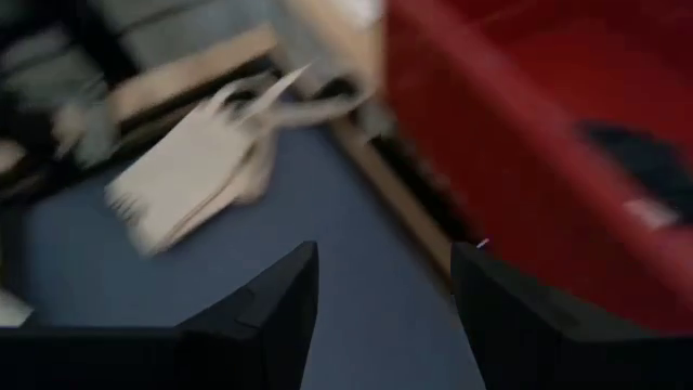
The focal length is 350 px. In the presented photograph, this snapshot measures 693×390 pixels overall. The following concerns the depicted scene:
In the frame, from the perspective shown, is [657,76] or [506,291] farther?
[657,76]

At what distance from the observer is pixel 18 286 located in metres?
0.456

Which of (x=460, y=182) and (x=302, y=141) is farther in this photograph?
(x=302, y=141)

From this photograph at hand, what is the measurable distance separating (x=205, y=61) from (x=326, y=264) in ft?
1.371

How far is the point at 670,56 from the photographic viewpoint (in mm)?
493

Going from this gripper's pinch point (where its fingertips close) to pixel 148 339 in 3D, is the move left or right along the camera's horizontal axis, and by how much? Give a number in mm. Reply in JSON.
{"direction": "left", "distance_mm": 30}

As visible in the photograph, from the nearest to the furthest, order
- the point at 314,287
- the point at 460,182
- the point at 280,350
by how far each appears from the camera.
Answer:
the point at 280,350 < the point at 314,287 < the point at 460,182

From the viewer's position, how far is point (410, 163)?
47.2cm

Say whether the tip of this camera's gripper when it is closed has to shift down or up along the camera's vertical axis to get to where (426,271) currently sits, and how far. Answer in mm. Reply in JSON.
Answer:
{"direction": "down", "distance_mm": 72}

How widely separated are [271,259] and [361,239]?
0.117 meters

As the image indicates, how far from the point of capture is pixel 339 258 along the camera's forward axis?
442 millimetres

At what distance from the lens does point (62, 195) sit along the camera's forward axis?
0.529 meters

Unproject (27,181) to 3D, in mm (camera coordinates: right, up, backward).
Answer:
(-470, 22, -510)

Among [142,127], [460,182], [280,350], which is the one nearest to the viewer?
[280,350]

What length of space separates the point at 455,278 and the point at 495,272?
0.062 ft

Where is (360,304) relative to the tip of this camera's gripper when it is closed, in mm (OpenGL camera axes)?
(4, -108, -302)

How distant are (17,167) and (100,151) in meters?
0.106

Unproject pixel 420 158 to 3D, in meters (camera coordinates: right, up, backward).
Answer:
(0.091, 0.048, -0.442)

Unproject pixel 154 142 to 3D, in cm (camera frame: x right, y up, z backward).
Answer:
(-30.0, 8.4, -54.2)

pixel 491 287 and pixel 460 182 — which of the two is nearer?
pixel 491 287

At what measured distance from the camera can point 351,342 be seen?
0.390m

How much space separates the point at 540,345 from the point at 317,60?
1.946ft

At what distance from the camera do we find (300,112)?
537 millimetres

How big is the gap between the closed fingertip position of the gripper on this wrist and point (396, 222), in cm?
34.7

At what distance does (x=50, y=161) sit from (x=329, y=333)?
1.533 ft

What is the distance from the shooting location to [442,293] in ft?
1.351

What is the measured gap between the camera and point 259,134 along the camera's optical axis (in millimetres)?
512
